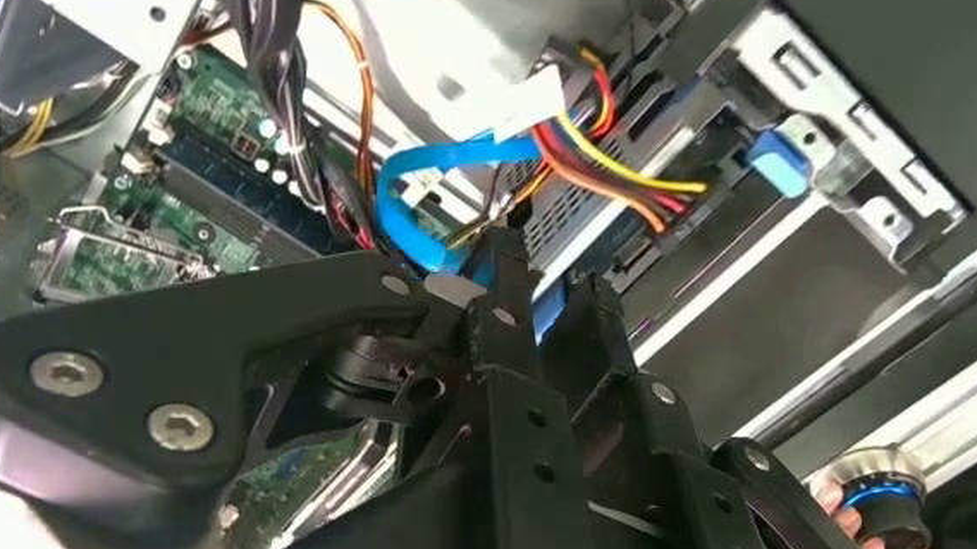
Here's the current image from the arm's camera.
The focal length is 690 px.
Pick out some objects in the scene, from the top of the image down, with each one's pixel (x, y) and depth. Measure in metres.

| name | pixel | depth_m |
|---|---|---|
| green circuit board | [217, 97] | 0.308 |
| green circuit board | [105, 262] | 0.356 |

